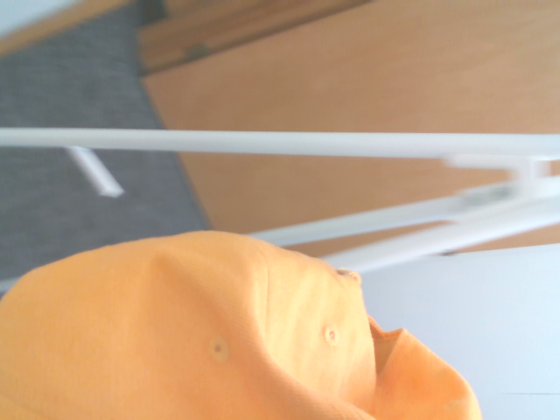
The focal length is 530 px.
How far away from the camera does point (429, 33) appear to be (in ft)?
4.21

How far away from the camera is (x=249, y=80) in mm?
1441

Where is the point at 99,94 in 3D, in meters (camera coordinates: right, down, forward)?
(-0.437, -0.267, 1.283)

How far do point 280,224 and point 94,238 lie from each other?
2.044ft

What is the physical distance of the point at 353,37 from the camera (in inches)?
52.25

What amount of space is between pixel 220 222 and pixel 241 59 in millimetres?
526

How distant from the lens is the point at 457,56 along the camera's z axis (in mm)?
1293

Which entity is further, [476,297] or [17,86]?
[476,297]

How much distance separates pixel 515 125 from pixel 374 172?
0.38m

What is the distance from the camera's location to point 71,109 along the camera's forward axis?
119.5 cm

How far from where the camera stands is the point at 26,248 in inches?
40.34

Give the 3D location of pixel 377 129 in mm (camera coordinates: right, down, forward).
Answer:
(258, -204, 1422)

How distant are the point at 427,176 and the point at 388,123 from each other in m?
0.18

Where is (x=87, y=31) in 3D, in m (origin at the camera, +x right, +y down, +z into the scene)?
(-0.459, -0.414, 1.273)

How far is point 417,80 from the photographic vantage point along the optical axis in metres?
1.34

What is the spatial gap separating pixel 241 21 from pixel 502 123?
0.71 meters

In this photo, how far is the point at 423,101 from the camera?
136.0 cm

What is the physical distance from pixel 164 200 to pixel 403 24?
764 mm

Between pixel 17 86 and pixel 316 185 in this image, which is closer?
pixel 17 86

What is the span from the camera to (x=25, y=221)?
1029 mm
